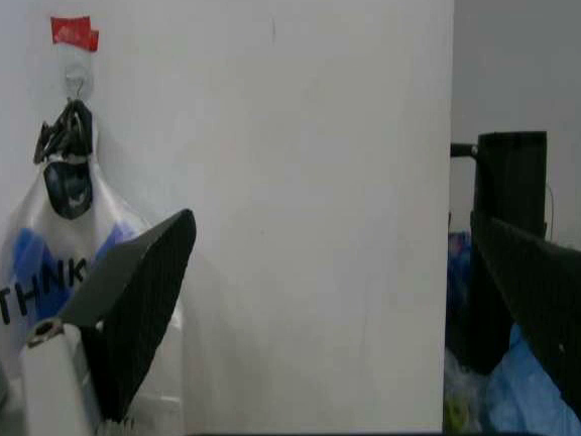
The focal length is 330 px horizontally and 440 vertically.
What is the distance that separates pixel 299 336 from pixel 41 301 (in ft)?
1.070

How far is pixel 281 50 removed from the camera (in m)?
0.429

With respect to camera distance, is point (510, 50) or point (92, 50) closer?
point (92, 50)

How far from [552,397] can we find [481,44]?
5.764 feet

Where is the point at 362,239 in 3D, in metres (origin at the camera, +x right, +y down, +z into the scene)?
(0.099, 0.022, 0.448)

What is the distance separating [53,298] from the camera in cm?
41.6

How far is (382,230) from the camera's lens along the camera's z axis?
0.448 m

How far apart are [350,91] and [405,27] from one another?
0.097 m

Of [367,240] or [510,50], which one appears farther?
[510,50]

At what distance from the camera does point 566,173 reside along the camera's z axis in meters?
1.946

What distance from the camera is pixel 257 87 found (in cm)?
43.2

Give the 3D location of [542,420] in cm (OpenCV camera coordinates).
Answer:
(42.3, 25.5, 53.5)

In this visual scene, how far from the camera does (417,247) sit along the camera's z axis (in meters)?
0.450

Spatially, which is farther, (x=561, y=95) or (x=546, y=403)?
(x=561, y=95)

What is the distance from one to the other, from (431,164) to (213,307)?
13.10 inches

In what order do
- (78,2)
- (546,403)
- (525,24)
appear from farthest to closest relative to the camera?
(525,24) → (546,403) → (78,2)

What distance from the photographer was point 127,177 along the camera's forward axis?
1.438 ft

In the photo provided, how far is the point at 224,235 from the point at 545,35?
89.25 inches

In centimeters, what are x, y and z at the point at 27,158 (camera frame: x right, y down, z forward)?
(-34.9, -5.9, 43.5)

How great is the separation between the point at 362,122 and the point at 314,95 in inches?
2.78

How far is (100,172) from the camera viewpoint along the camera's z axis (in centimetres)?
42.8

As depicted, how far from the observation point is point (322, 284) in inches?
17.75

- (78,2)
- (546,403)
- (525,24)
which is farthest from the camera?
(525,24)
